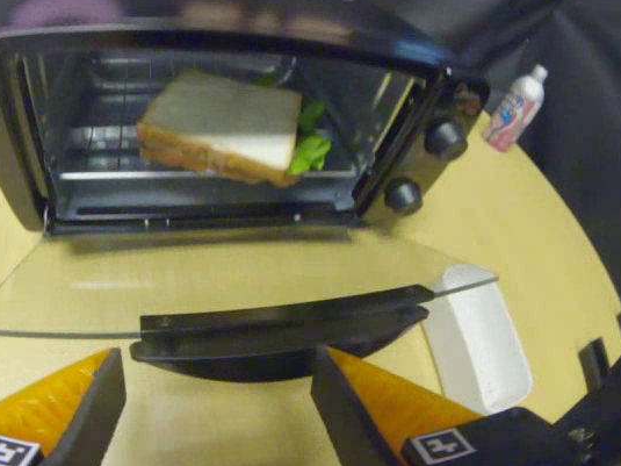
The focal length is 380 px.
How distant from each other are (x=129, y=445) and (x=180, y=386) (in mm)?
63

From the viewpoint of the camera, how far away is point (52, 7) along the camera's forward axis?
0.14m

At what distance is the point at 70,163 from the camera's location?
25.1 centimetres

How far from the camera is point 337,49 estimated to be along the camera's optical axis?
0.20m

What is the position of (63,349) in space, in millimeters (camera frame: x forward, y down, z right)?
(220, 101, -171)

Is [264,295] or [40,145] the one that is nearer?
[40,145]

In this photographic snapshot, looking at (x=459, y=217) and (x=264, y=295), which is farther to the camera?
(x=459, y=217)

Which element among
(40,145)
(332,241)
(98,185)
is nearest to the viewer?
(40,145)

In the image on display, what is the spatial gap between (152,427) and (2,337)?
0.14 meters

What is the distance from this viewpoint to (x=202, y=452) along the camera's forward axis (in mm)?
212

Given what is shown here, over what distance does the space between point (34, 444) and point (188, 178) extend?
25.4cm

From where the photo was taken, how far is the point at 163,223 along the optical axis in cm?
27.9

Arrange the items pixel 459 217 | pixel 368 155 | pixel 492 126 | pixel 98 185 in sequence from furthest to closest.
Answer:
pixel 492 126
pixel 459 217
pixel 368 155
pixel 98 185

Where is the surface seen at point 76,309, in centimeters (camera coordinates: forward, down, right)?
(24.0, 6.9, -17.1)

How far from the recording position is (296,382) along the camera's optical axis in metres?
0.26

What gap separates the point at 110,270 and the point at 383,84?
0.27 meters

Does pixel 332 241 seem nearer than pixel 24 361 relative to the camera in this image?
No

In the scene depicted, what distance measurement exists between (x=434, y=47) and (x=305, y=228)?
21.3cm

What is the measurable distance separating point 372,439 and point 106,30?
21.3 centimetres

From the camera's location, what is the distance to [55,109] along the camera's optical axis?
21.8 cm

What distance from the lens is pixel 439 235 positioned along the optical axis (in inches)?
15.82

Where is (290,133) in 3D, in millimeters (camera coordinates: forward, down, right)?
(258, -80, -12)

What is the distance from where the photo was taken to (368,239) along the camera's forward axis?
364 millimetres
